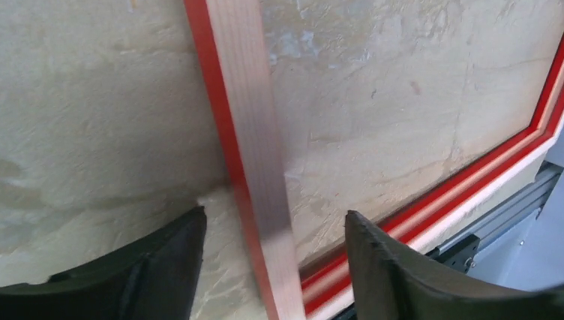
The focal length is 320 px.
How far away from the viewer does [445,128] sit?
233mm

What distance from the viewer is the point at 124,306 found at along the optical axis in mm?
74

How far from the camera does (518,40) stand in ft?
0.760

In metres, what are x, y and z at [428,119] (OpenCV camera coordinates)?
(0.100, -0.027, 0.216)

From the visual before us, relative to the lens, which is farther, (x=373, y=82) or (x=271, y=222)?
(x=373, y=82)

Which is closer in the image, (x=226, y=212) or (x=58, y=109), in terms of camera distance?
(x=58, y=109)

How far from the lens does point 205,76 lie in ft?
0.398

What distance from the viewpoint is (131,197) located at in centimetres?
13.0

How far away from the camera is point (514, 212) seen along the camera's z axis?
0.430 m

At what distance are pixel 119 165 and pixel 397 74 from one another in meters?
0.148

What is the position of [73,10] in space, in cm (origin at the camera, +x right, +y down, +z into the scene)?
(-6.0, -4.3, 9.5)

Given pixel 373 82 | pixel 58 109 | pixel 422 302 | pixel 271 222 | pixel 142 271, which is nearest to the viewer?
pixel 422 302

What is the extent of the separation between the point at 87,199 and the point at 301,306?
0.134 meters

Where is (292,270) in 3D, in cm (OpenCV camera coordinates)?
(0.6, 6.0, 17.4)

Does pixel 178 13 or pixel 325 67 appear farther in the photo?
pixel 325 67

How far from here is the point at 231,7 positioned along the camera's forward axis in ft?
0.322

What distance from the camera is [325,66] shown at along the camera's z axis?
151 millimetres

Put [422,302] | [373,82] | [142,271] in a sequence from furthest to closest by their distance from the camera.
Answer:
[373,82] > [142,271] > [422,302]

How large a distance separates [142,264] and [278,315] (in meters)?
0.123

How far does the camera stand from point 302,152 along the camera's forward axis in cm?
16.8

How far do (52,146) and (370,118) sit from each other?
14.9 cm

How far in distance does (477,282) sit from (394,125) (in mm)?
141

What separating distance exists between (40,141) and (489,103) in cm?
28.7
